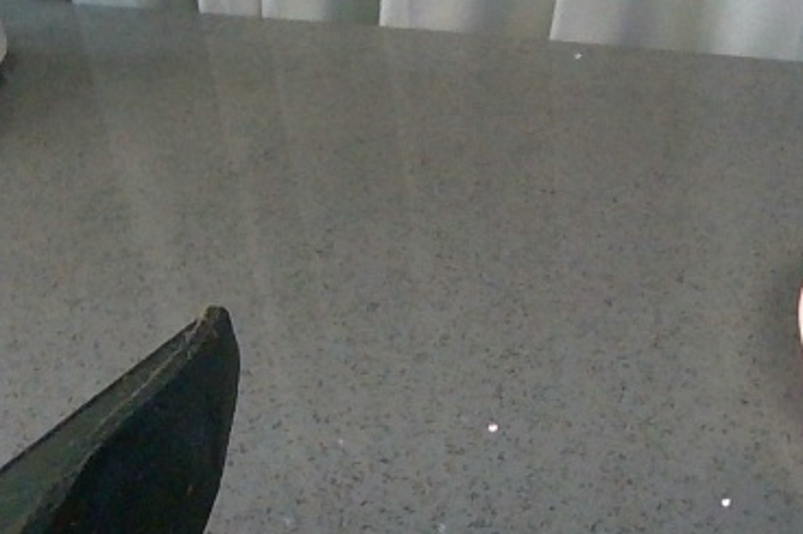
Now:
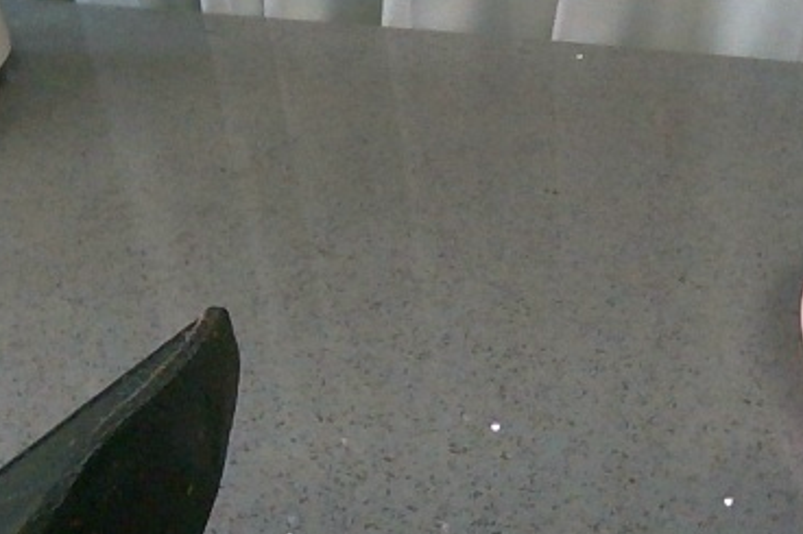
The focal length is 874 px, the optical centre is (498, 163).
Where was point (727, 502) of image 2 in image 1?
[725, 503]
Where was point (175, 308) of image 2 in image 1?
[172, 309]
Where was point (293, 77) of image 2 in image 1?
[291, 77]
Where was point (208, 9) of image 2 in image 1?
[205, 9]
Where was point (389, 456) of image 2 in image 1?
[386, 457]
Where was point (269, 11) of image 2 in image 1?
[266, 11]
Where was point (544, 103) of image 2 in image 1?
[542, 103]
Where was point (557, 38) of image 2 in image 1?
[555, 37]
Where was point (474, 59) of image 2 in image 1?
[472, 59]
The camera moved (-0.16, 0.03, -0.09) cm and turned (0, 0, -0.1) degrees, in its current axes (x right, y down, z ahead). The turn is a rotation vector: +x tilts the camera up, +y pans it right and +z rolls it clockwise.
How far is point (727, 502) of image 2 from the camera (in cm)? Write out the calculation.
In image 1: (725, 503)
Lens distortion: small
Without the rotation = (725, 503) rotated by (0, 0, 0.1) degrees = (724, 503)
Disparity in x = 724 - 727 = -3 px, too small to triangulate
Estimated depth: about 36.3 cm
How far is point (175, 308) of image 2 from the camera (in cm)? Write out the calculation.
In image 1: (172, 309)
Lens distortion: small
Without the rotation = (172, 309) rotated by (0, 0, 0.1) degrees = (172, 308)
Disparity in x = 172 - 175 = -3 px, too small to triangulate
Estimated depth: about 46.7 cm
